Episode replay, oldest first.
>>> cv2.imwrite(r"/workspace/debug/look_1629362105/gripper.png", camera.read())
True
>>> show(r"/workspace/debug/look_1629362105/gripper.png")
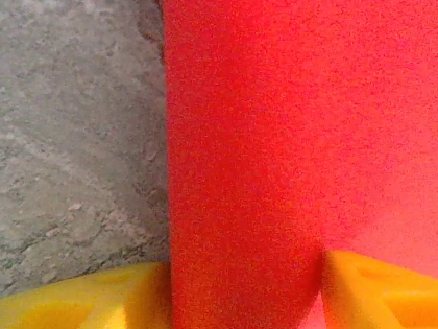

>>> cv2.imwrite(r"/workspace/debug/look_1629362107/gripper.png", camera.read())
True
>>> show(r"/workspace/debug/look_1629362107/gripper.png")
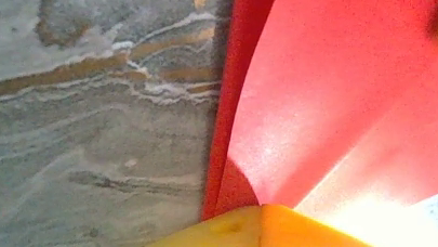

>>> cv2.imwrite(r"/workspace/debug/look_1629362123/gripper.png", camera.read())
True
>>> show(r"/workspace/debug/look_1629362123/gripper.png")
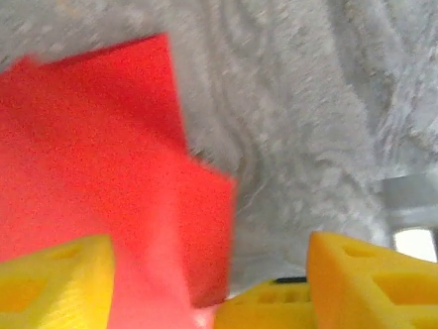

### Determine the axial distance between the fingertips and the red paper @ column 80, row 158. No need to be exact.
62 mm

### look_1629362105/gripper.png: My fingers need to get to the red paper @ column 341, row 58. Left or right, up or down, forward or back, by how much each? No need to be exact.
20 mm to the right / 48 mm up / 10 mm forward

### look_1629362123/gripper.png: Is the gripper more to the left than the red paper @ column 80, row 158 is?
Nope

